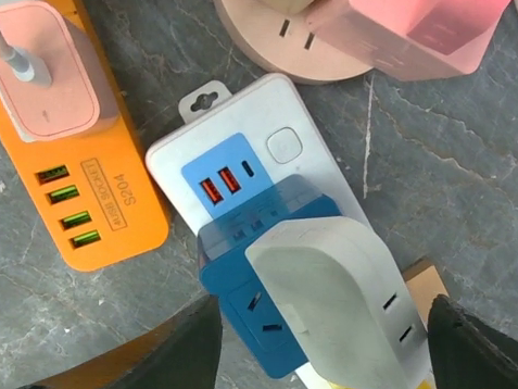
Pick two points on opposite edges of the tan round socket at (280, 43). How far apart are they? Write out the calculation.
Actual size ≈ 2.8 cm
Edges: (263, 67), (300, 16)
Size in pixels = sqrt((300 - 263)^2 + (67 - 16)^2) = 63 px
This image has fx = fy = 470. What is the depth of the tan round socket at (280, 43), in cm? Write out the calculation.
Distance = focal length * actual size / size in pixels = 470 * 2.8 / 63 = 20.9 cm
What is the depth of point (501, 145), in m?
0.293
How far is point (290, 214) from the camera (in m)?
0.177
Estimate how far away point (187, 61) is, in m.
0.231
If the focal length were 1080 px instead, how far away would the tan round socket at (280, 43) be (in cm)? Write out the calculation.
Distance = focal length * actual size / size in pixels = 1080 * 2.8 / 63 = 48.0 cm
